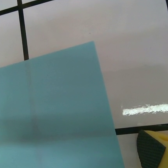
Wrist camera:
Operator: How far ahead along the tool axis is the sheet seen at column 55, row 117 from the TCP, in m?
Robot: 0.017 m.
